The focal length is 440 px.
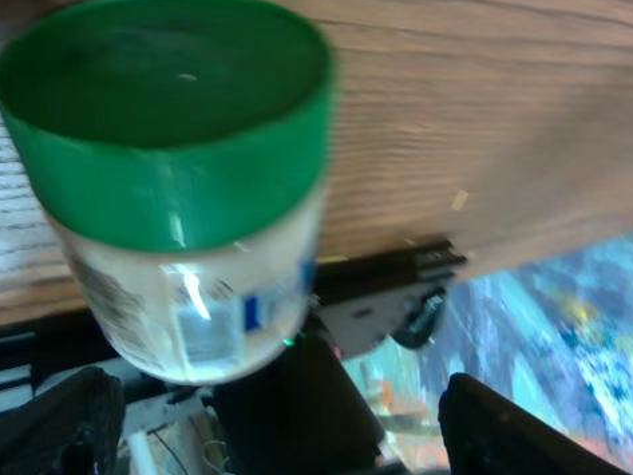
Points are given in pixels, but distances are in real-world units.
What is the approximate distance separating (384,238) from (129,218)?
193 millimetres

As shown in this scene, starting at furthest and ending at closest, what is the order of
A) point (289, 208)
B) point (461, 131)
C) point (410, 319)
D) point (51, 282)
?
point (410, 319), point (461, 131), point (51, 282), point (289, 208)

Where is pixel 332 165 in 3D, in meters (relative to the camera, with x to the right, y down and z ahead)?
(0.006, -0.030, 0.183)

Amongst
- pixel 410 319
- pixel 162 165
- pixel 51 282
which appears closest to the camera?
pixel 162 165

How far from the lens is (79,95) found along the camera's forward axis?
0.237 ft

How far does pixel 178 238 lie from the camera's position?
7.6 cm

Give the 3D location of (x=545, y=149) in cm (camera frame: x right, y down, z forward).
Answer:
(14.0, -5.4, 27.9)

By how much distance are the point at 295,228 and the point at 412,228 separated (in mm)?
180

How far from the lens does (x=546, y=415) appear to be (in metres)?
0.672

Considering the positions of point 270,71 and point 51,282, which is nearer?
point 270,71

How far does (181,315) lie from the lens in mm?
92

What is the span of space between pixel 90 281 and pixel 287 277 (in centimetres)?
4.3

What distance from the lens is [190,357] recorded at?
0.339 feet

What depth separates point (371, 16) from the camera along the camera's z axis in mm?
142

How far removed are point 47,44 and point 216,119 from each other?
0.138 feet

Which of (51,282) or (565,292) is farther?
(565,292)

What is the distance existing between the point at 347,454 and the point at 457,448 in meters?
0.059

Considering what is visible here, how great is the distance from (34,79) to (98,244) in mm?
32

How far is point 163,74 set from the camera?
78mm

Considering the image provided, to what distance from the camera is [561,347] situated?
647mm

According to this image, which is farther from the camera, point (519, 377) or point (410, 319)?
point (519, 377)

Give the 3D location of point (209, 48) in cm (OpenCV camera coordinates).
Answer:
(-2.2, -3.8, 8.6)

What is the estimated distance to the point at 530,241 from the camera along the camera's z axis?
1.284 ft
